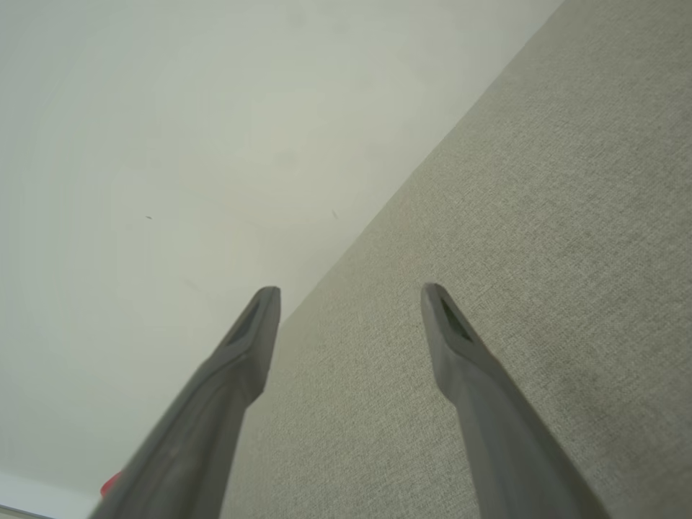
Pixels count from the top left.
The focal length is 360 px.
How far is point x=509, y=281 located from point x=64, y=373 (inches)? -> 38.2 in
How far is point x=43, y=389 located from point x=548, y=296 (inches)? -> 42.2 in
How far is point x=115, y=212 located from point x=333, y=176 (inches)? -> 15.0 in
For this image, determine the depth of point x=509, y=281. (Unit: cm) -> 19.9 cm
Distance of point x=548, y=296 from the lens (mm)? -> 174 mm
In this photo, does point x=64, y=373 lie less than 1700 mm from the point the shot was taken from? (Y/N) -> Y
